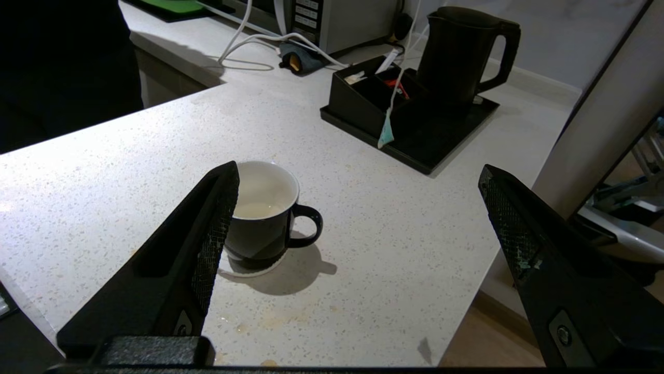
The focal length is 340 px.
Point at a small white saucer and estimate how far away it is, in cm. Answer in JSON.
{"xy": [249, 267], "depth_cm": 36.8}
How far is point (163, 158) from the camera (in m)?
0.49
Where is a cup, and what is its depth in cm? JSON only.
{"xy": [265, 218], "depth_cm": 31.0}
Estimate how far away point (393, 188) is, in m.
0.51
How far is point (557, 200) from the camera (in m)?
0.98
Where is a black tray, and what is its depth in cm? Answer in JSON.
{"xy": [415, 150], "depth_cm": 58.4}
